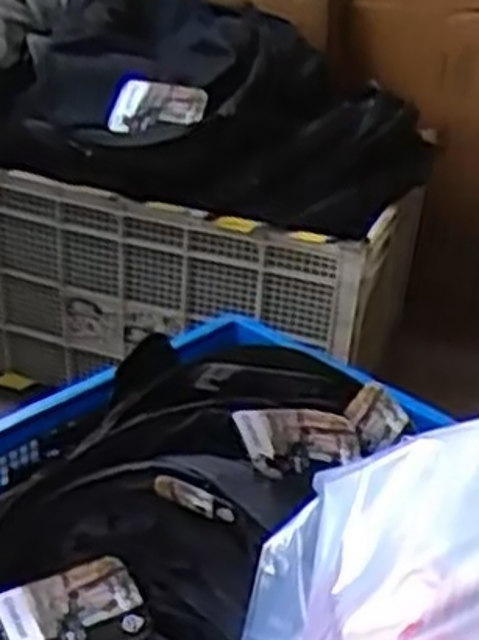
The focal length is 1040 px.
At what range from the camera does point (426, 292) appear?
2.478 m

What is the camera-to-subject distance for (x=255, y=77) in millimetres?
1770

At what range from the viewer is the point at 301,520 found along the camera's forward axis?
127.2 cm

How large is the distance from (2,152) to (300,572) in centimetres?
87.9

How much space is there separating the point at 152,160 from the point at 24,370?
2.021 ft

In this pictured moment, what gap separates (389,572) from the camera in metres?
1.031

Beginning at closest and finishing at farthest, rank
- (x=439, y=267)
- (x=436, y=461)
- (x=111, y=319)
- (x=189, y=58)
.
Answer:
(x=436, y=461) → (x=189, y=58) → (x=111, y=319) → (x=439, y=267)

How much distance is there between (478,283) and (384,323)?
0.301m

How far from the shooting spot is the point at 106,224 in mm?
1849

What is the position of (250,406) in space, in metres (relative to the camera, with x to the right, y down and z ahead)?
(0.014, 0.114, 1.348)

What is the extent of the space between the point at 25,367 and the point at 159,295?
357 mm

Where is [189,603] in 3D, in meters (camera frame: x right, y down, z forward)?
(-0.068, 0.384, 1.375)

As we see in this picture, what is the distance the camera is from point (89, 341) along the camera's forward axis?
2.055 m

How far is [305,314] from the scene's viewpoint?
2.014m

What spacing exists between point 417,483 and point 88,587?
0.484 meters

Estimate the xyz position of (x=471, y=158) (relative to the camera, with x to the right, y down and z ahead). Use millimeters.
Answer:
(500, -344, 2258)

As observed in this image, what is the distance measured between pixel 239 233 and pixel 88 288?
1.017ft

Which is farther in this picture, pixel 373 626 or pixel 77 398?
pixel 77 398

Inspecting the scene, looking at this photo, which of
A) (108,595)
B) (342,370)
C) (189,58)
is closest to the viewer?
(108,595)

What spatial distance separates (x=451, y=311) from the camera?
99.76 inches

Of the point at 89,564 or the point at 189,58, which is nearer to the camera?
the point at 89,564

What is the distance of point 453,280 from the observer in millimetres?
2487

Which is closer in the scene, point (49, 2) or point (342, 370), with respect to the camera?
point (342, 370)
